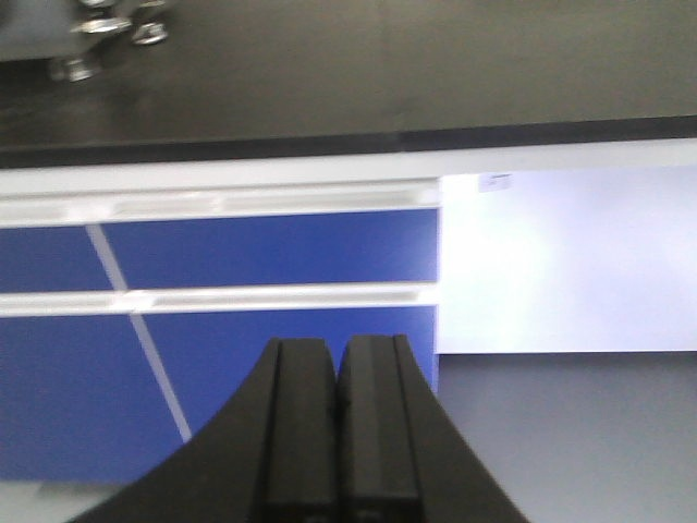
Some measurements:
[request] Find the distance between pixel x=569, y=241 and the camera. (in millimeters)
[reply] About 1024 mm.
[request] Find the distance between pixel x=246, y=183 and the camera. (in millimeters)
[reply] About 563 mm.
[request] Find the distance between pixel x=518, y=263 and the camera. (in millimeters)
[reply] About 1066 mm.
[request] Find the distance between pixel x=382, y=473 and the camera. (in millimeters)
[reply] About 78 mm.
